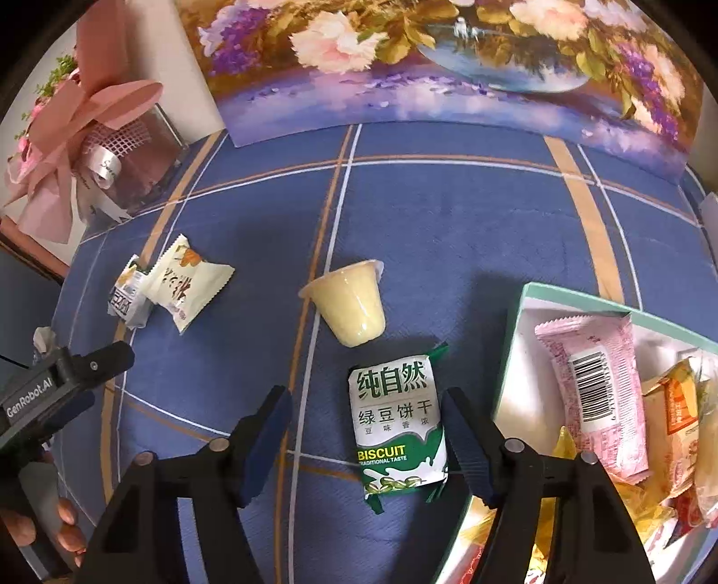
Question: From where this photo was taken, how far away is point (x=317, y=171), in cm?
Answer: 21.6 cm

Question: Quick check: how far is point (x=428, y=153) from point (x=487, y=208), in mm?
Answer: 76 mm

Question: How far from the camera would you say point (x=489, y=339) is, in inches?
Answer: 5.7 in

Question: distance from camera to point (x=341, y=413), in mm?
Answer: 146 mm

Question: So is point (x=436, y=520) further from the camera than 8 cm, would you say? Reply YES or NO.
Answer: YES

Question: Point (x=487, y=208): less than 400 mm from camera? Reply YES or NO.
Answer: YES

